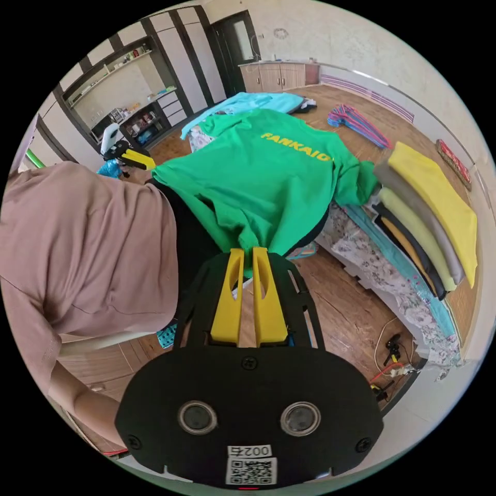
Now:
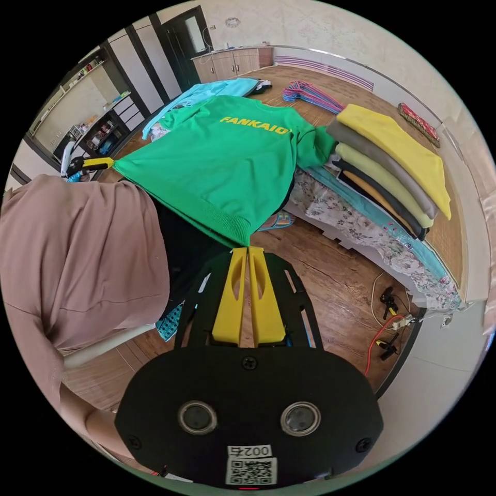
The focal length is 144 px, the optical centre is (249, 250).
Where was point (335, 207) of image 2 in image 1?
[363, 248]
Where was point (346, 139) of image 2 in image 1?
[393, 185]
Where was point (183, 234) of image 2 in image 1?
[201, 259]
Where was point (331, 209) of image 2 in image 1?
[359, 249]
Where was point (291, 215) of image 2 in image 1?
[316, 243]
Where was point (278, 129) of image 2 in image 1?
[320, 156]
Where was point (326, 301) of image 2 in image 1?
[332, 338]
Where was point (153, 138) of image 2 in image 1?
[191, 139]
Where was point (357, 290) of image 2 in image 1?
[365, 331]
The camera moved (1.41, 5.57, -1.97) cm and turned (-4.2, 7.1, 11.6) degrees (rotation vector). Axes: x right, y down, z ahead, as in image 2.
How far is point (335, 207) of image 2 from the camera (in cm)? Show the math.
Match in image 1: (363, 248)
Lens distortion: too large to triangulate
Depth by eye ≈ 54.1 cm
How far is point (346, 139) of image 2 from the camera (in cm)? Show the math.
Match in image 1: (393, 185)
Lens distortion: too large to triangulate
Depth by eye ≈ 24.6 cm
